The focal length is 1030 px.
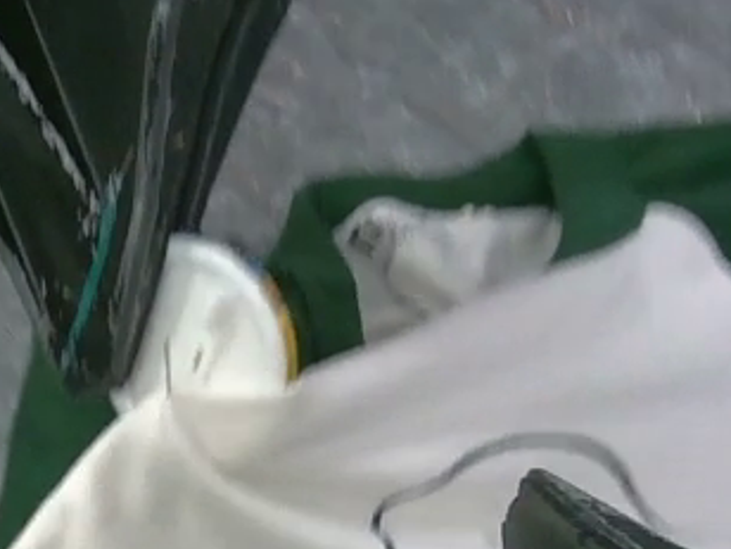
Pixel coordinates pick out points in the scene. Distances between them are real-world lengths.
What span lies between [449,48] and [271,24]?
0.995 feet

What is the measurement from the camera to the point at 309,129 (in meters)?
0.441

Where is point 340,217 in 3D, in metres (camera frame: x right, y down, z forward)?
(-0.011, -0.021, 0.394)

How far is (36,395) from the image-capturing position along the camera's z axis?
34.2cm

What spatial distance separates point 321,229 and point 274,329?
21.4 centimetres

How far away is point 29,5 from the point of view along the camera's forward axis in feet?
0.565

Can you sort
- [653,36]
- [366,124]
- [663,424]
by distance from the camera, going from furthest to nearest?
[653,36]
[366,124]
[663,424]

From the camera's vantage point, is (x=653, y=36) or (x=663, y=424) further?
(x=653, y=36)

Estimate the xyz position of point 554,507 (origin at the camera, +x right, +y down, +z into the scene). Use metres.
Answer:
(0.023, 0.029, 0.131)

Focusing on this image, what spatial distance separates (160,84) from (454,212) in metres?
0.235

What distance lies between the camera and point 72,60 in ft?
0.567

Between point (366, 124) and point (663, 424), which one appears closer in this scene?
point (663, 424)

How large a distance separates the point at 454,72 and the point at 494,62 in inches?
0.71

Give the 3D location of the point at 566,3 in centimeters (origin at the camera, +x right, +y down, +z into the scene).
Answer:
(8.8, -12.1, 49.3)

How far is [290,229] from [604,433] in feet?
0.453

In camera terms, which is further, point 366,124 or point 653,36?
point 653,36

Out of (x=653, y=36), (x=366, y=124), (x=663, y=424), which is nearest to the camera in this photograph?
(x=663, y=424)

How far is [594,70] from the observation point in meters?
0.461

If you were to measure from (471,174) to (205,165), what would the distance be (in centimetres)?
24.5

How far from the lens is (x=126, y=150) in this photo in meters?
0.172

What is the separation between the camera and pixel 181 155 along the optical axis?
0.562 ft

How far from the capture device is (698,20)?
18.97 inches

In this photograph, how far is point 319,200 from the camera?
0.400 metres
